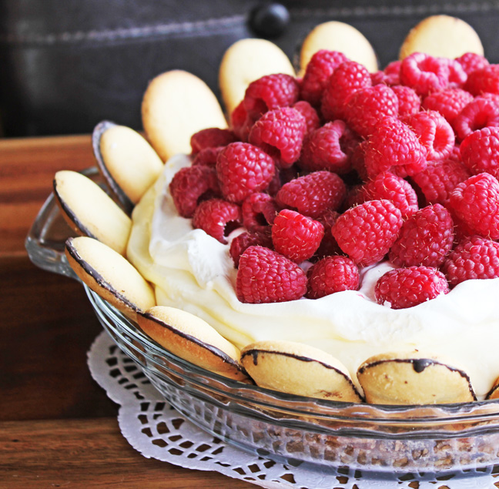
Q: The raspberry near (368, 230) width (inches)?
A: 0.8 in.
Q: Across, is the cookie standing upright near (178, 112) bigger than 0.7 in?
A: Yes.
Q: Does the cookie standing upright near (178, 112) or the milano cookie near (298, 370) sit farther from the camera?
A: The cookie standing upright.
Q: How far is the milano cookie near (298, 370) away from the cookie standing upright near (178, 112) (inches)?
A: 7.5 in.
